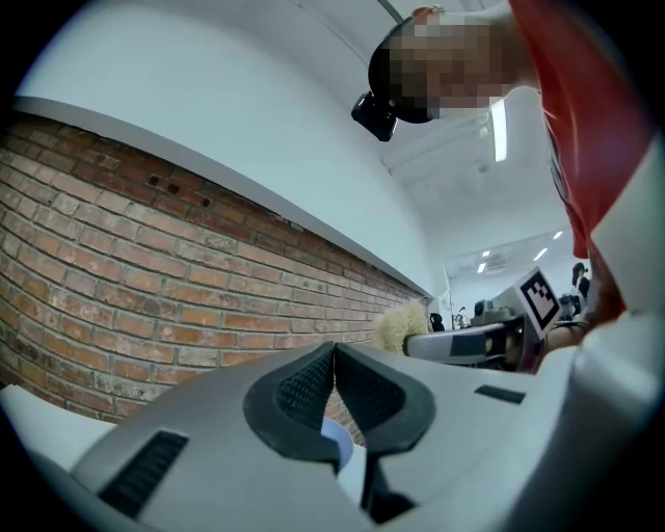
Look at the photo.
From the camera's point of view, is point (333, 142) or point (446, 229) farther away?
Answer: Point (446, 229)
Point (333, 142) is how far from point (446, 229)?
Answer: About 2.98m
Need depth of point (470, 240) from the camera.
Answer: About 2.40m
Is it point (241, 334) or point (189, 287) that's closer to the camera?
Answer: Point (189, 287)
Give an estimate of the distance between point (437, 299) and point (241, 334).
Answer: About 2.97m
